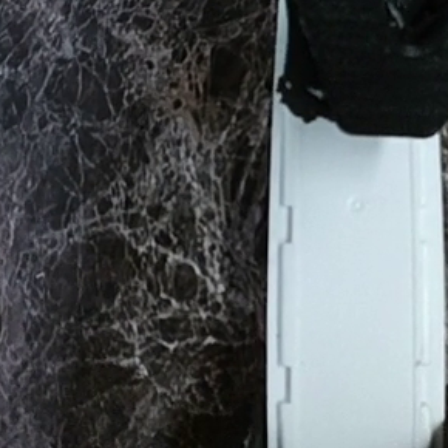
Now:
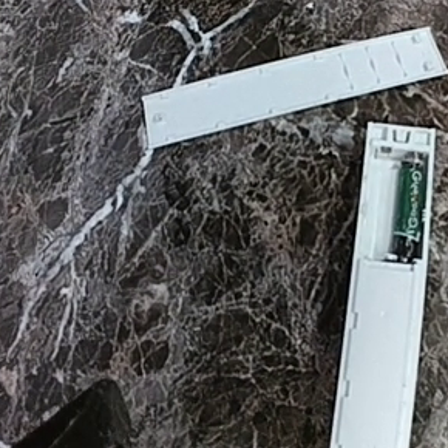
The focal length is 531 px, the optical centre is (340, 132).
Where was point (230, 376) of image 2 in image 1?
[103, 362]
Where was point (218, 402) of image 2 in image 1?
[89, 412]
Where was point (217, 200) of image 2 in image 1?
[69, 39]
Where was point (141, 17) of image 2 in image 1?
out of view
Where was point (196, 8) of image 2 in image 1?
out of view
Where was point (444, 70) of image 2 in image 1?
out of view
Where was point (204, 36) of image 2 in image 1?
out of view
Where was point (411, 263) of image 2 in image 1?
hidden
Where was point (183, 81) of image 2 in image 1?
out of view
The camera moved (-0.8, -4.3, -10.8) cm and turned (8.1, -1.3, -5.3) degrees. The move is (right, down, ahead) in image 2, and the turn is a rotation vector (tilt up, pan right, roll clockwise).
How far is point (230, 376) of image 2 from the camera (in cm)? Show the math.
In image 1: (103, 362)
Lens distortion: too large to triangulate
Depth by eye ≈ 20.1 cm
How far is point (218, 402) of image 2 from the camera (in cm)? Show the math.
In image 1: (89, 412)
Lens distortion: too large to triangulate
Depth by eye ≈ 19.7 cm
